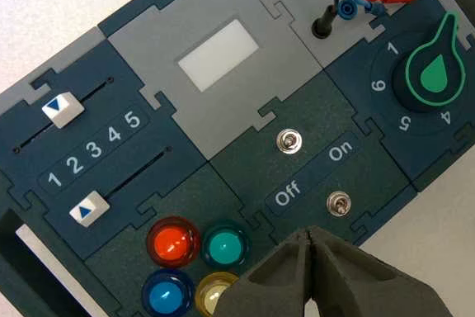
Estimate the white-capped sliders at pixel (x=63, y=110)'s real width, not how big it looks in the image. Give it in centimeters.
Close to 1.8 centimeters.
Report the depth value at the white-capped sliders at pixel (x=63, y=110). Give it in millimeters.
Around 204 millimeters.
